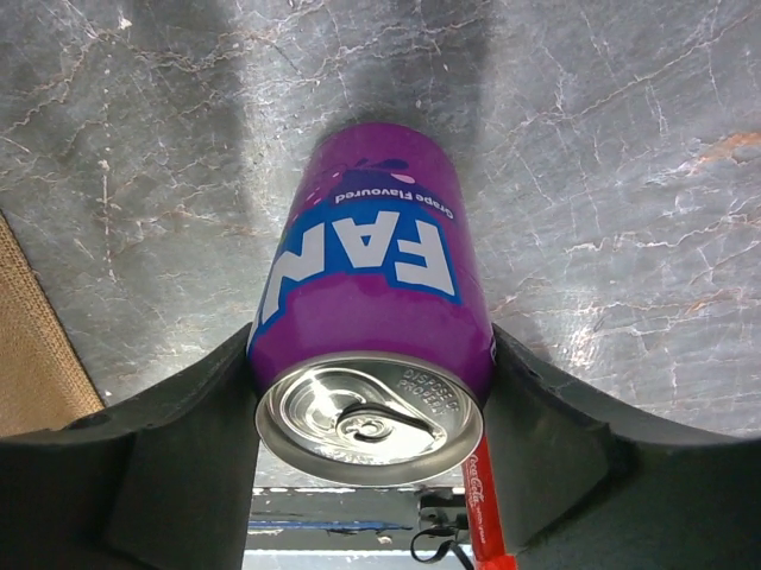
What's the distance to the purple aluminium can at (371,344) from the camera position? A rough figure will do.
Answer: 10 centimetres
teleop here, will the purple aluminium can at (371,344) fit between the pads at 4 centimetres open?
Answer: nope
